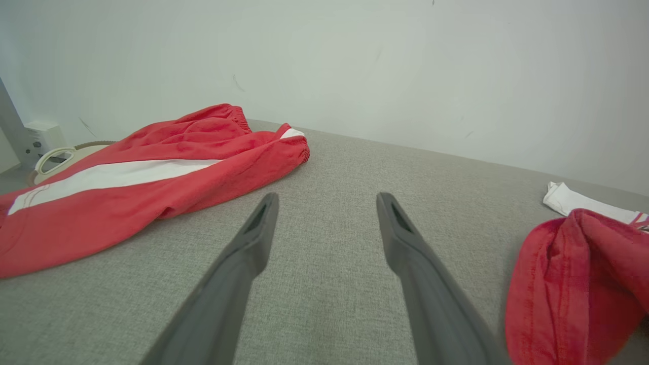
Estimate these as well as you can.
Work out how far the point at (143, 158) is from the camera's viewpoint. Give it in m. Leave out the unit. -> 0.248
Work out how far the point at (380, 341) is from the camera's viewpoint. Give it in m. Leave out the unit. -> 0.153
Work out how far the point at (418, 103) is from the camera's viewpoint. Give it in m. Leave out the unit. -> 0.563
Work out how far the point at (591, 141) is from the camera's viewpoint. Give it in m. Leave out the unit. -> 0.566
Work out how far the point at (156, 252) is from the camera's viewpoint. Give it in m. Leave out the unit. -> 0.185
